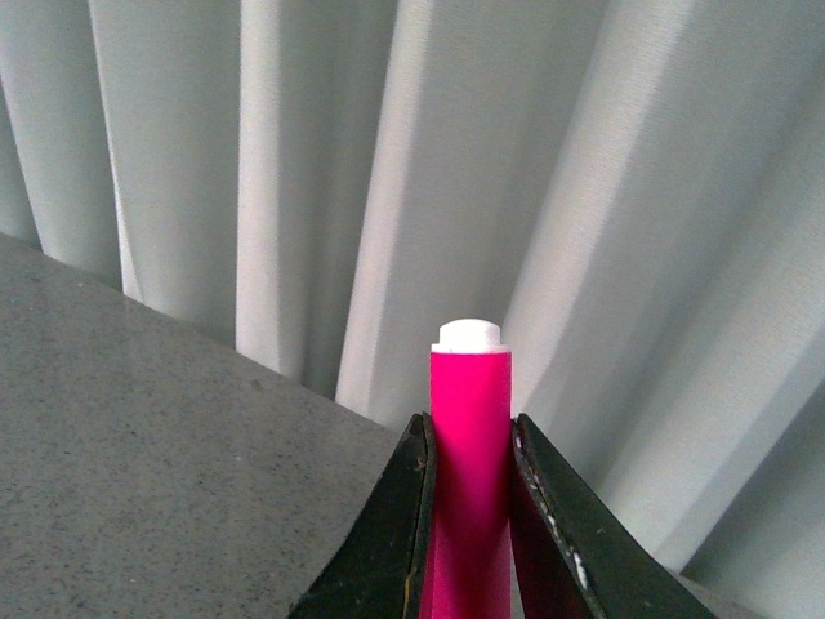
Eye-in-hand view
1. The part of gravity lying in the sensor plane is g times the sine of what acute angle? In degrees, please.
60 degrees
